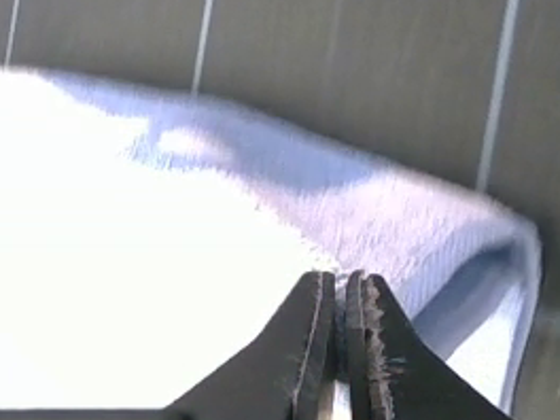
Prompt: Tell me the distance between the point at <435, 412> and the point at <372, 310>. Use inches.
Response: 1.6 in

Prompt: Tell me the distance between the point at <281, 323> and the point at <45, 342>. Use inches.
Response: 8.4 in

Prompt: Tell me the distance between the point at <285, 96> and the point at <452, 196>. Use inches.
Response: 2.7 in

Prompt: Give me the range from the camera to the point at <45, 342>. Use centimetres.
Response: 31.0 cm

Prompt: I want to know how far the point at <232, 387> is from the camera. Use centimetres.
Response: 9.3 cm

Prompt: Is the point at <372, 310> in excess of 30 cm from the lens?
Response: no

